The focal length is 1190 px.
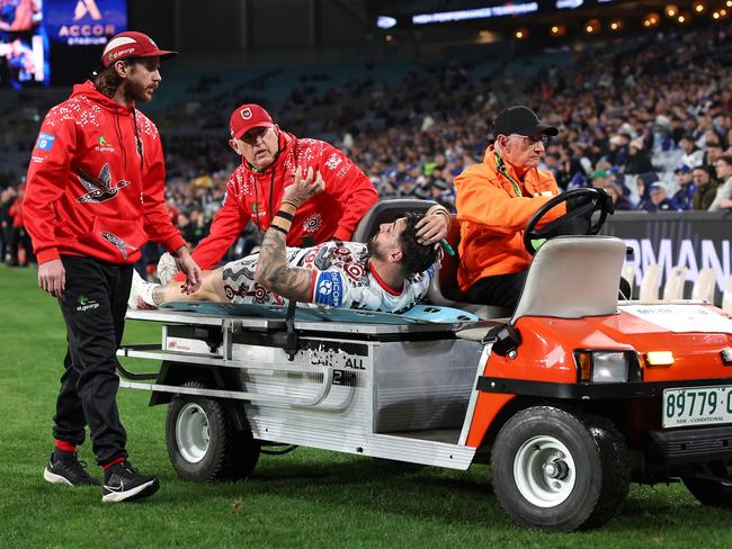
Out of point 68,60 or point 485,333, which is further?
point 68,60

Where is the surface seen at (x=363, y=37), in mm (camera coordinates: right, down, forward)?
(-114, -9557, 48094)

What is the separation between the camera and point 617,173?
18.9m

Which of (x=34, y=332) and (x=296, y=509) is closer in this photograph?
(x=296, y=509)

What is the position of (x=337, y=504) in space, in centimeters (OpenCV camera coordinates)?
(-13, 105, 546)

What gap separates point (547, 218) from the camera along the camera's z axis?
5.44m

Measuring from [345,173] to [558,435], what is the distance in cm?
230

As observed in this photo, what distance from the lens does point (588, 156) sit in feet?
68.9

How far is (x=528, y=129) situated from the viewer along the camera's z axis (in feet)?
18.7

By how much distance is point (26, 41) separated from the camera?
3678 centimetres

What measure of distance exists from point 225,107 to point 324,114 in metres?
5.29

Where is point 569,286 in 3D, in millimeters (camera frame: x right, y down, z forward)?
(831, 48, 4879)

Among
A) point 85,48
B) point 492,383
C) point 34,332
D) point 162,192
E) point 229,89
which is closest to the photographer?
point 492,383

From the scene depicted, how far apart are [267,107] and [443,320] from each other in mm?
40533

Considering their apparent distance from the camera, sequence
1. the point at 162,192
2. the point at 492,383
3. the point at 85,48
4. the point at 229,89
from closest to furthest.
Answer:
the point at 492,383 < the point at 162,192 < the point at 85,48 < the point at 229,89

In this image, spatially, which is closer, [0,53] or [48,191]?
[48,191]

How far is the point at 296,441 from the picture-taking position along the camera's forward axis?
221 inches

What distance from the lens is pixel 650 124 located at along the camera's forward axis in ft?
73.5

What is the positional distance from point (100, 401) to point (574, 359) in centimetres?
214

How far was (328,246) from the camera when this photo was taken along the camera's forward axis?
5.70 m

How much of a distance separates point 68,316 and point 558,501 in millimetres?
2341

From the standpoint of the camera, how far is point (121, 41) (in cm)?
550

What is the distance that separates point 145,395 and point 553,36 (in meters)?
30.5
